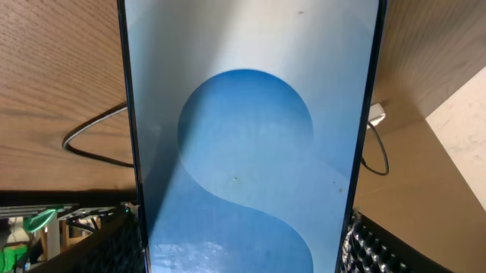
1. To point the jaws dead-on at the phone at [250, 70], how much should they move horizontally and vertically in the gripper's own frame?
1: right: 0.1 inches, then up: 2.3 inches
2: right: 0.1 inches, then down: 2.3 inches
1: right: 0.1 inches, then up: 2.3 inches
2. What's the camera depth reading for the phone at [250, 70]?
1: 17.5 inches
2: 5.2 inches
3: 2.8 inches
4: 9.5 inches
3: 2.8 inches
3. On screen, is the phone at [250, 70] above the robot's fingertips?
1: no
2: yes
2: yes
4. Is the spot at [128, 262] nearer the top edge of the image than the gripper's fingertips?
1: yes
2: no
2: no
